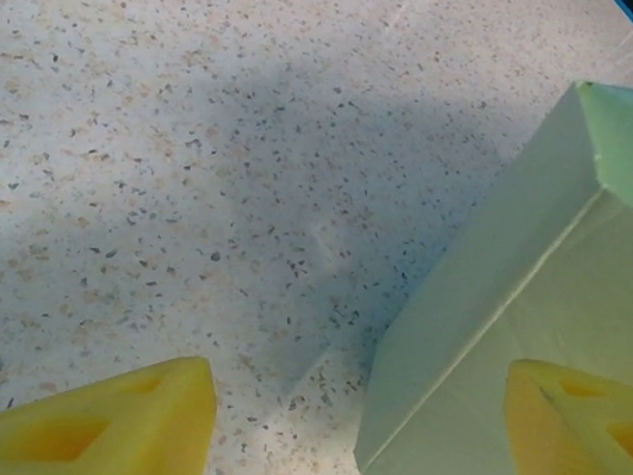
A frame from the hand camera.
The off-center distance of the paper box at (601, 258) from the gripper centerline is 4 cm right.
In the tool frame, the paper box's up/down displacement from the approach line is 2 cm up.
